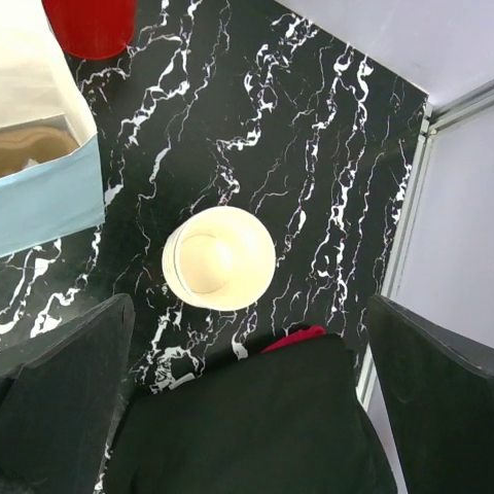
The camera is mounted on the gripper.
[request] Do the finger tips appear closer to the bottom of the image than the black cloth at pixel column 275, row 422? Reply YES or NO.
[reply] NO
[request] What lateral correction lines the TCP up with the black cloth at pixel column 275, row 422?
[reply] Right: 2.6 cm
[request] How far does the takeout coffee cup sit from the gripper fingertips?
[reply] Around 27.8 cm
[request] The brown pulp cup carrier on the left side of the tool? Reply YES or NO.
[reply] YES
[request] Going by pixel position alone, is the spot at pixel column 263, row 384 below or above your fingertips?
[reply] Below
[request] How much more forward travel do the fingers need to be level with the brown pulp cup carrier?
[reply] Around 24.9 cm
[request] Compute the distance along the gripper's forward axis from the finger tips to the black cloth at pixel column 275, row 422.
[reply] Around 6.0 cm
